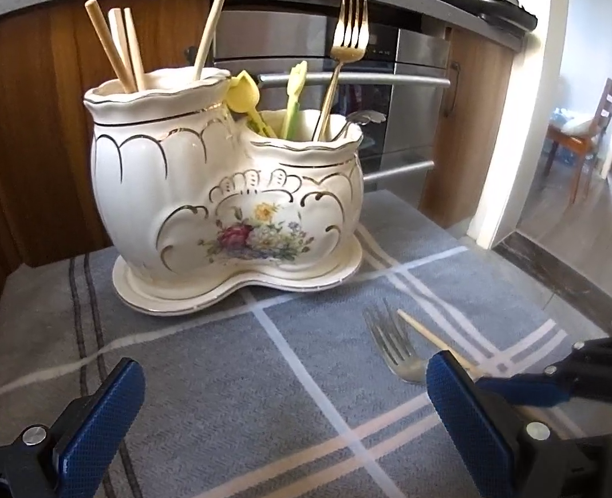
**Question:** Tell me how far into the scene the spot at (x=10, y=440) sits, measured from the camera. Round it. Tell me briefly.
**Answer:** Roughly 13 centimetres.

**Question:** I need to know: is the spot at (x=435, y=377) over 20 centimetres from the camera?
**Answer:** no

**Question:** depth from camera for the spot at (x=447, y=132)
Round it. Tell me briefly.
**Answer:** 86 centimetres from the camera.

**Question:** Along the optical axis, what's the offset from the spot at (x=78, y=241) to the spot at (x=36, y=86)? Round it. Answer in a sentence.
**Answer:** I'd say -14 centimetres.

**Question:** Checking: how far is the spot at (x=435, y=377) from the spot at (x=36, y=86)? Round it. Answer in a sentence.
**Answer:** The distance is about 48 centimetres.

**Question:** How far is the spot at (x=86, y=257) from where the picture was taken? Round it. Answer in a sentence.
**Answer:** That's 26 centimetres.

